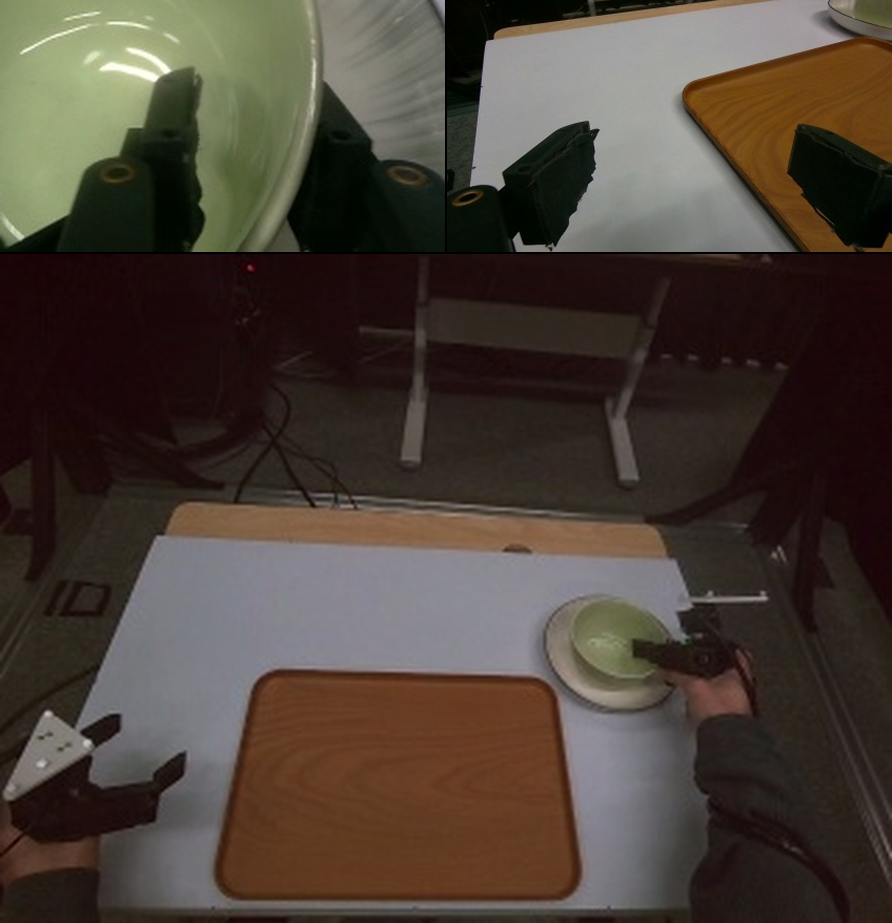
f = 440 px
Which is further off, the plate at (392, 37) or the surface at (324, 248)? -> the plate at (392, 37)
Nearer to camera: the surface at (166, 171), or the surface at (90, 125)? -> the surface at (166, 171)
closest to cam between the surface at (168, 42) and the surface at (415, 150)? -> the surface at (415, 150)
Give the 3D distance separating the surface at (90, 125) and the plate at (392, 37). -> approximately 10.7 cm
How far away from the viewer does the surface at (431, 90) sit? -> approximately 11.1 cm
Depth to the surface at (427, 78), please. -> approximately 11.2 cm
